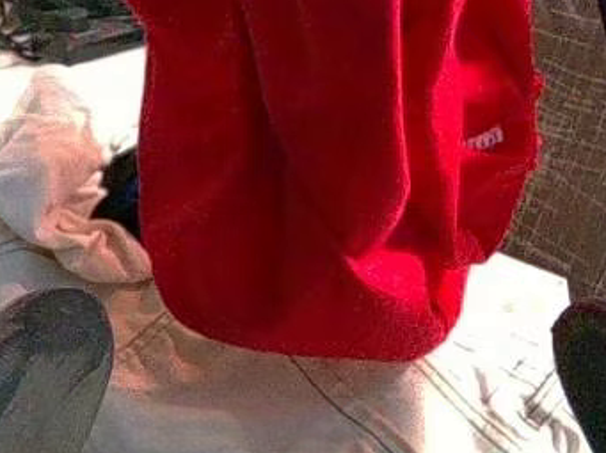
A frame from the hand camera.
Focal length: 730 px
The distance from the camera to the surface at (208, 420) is 12.6 in.
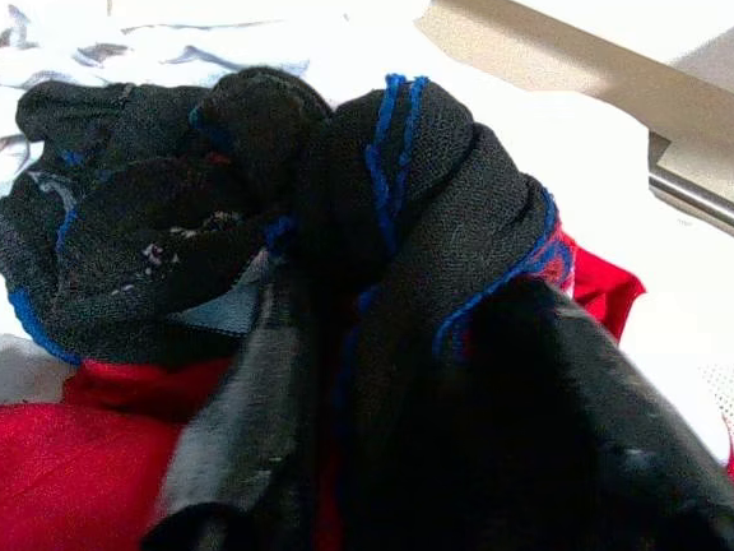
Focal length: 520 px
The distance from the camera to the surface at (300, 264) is 3.8 in.
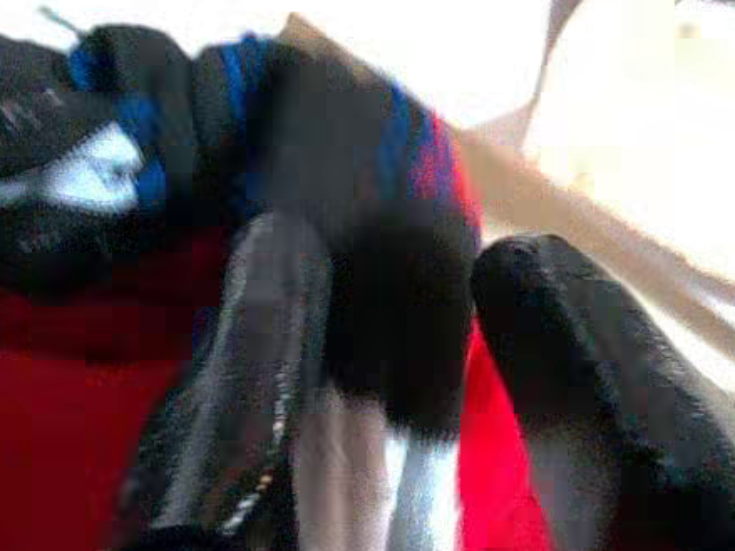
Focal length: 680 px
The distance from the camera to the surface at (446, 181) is 5.3 in.
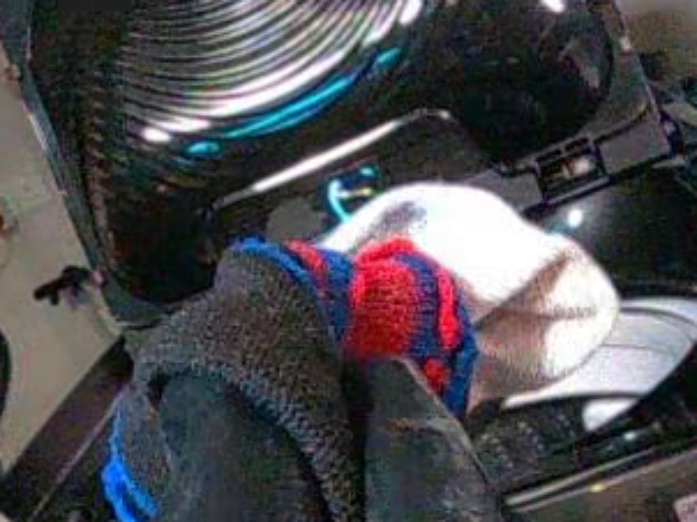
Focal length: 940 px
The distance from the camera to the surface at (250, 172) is 30.1 in.
